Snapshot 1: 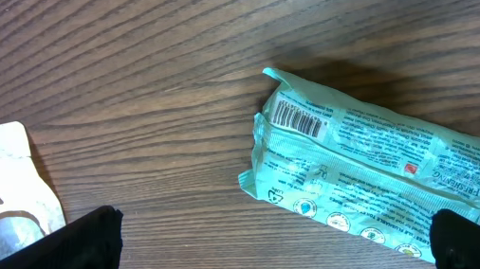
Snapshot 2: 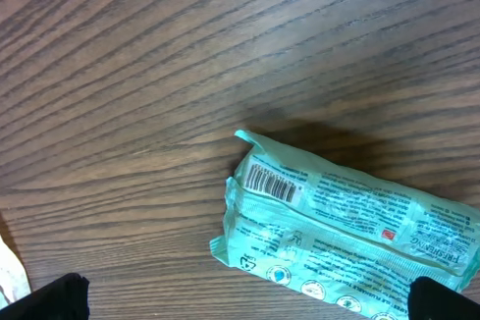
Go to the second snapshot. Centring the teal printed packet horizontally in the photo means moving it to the left.
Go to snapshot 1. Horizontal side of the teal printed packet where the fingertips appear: left
